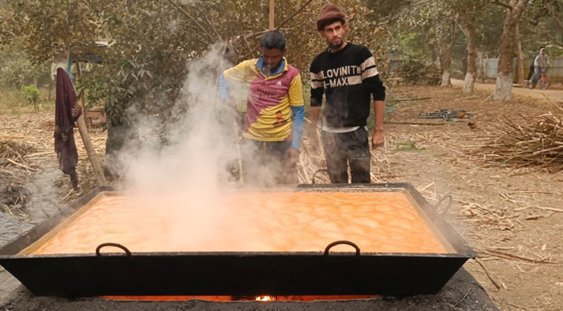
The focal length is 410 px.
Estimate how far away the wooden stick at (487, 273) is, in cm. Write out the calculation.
Edge pixels: (475, 258), (500, 289)
Real size ≈ 36.9 cm
Apparent size = √((500 − 475)² + (289 − 258)²) = 40 px
Distance = focal length × real size / apparent size = 410 × 36.9 / 40 = 378.2 cm
